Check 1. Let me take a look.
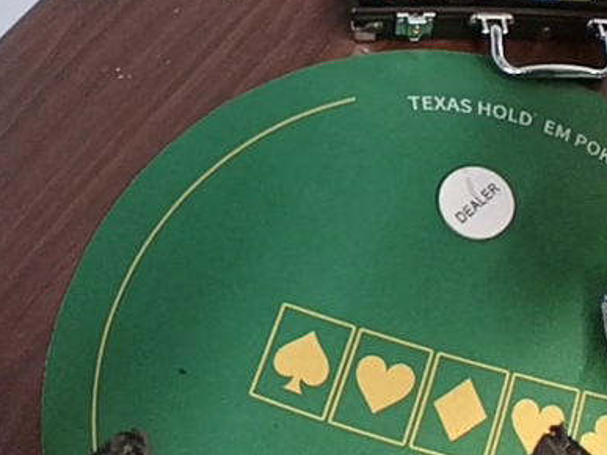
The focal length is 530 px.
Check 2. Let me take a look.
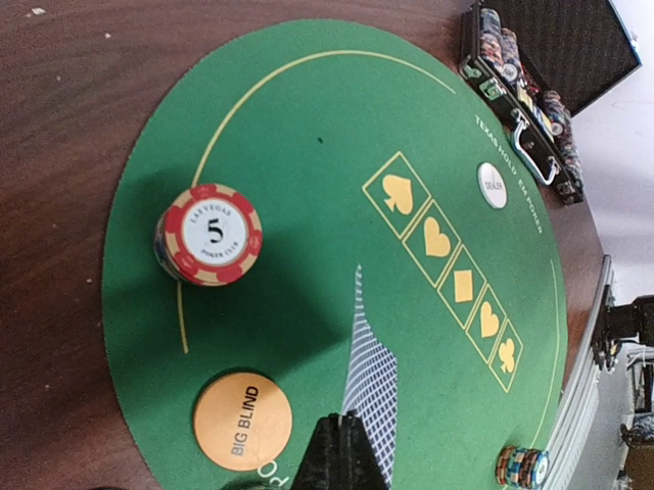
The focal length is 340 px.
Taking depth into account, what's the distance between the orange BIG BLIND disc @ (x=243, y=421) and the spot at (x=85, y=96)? ~7.1 inches
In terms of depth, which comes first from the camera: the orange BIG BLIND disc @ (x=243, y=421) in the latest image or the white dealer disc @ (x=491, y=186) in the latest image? the orange BIG BLIND disc
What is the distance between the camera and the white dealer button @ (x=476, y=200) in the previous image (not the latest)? ~12.2 inches
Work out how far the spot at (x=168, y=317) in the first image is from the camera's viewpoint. ~11.8 inches
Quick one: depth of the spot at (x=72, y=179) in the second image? ~4.9 inches
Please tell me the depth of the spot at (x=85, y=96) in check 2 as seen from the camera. ~5.2 inches
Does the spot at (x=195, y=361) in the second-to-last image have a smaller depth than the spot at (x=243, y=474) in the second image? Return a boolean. false
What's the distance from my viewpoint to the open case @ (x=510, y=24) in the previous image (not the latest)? ~13.3 inches
